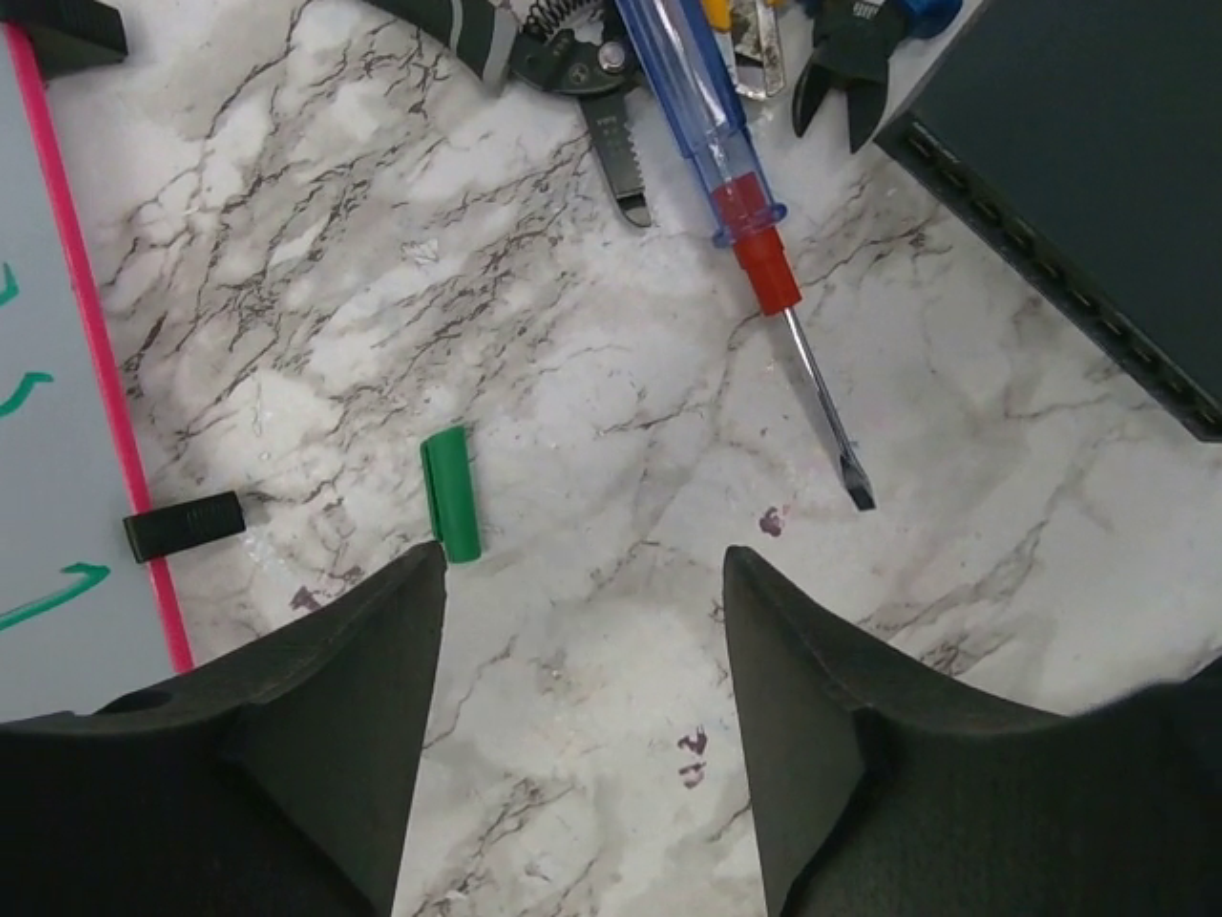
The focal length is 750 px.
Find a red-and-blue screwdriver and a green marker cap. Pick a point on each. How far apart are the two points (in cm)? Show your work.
Red-and-blue screwdriver: pixel (760, 230), depth ≈ 21.8 cm
Green marker cap: pixel (447, 493), depth ≈ 22.9 cm
Offset in the image plane ≈ 12.1 cm
Depth offset = 22.9 − 21.8 = 1.1 cm
Total distance = √(offset in the image plane² + depth offset²) = √(12.1² + 1.1²) = 12.1 cm
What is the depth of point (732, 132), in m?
0.212
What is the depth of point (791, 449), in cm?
24.7
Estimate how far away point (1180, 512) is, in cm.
26.2
